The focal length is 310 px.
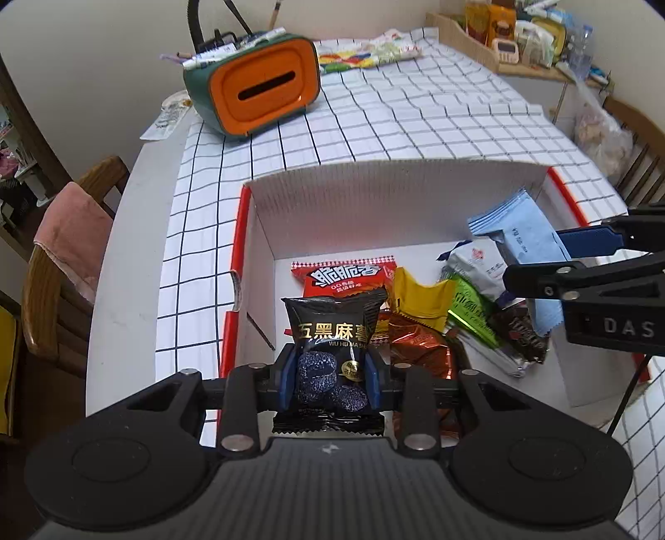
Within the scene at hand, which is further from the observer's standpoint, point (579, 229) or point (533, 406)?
point (579, 229)

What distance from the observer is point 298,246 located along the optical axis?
306 millimetres

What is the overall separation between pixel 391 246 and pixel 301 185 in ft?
0.388

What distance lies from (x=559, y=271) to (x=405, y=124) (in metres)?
0.409

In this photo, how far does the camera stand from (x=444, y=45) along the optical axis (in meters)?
0.642

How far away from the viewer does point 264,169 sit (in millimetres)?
409

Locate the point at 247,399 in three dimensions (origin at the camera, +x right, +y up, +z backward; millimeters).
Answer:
(-23, -34, -80)

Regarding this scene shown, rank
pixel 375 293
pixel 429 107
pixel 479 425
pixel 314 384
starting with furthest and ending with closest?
pixel 429 107 → pixel 375 293 → pixel 314 384 → pixel 479 425

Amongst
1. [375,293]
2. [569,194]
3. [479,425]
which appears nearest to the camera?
[479,425]

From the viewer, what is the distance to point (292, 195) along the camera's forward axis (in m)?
0.253

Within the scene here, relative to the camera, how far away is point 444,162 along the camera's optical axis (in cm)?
23.0

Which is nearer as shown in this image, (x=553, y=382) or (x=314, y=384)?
(x=314, y=384)

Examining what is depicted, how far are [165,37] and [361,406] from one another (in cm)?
91.6

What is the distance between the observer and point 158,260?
343 mm

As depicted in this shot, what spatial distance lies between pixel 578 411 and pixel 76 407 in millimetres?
673

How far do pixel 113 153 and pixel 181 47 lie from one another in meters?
0.412

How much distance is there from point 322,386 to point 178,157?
490mm

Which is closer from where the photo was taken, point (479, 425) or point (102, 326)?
point (479, 425)

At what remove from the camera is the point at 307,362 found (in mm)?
136

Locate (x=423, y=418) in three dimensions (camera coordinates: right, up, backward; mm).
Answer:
(23, -35, -68)

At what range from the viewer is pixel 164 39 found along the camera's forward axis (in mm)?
551

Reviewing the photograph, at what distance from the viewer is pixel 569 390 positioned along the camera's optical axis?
209mm

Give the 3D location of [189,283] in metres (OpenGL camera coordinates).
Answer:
(-0.153, -0.008, -0.319)
